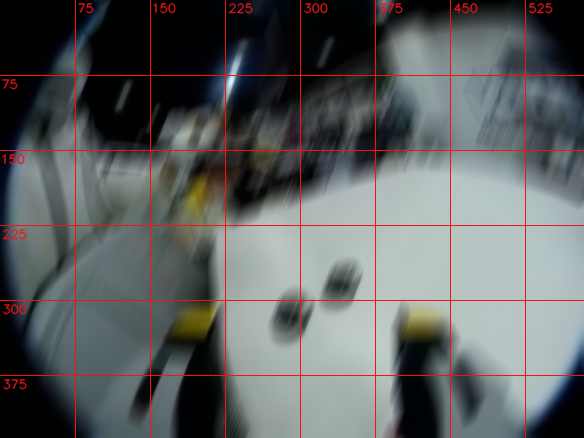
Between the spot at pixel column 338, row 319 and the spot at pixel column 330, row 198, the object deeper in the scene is the spot at pixel column 330, row 198.
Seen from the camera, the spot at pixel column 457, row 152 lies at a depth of 1494 mm.
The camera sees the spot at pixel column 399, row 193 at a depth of 506 mm.
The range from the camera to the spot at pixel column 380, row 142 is 2196 mm.
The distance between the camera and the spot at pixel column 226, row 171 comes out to 300 mm.
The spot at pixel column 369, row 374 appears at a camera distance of 128 mm.
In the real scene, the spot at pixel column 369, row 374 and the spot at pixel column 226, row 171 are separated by 340 mm, point to point.
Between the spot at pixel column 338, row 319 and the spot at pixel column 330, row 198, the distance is 447 mm.
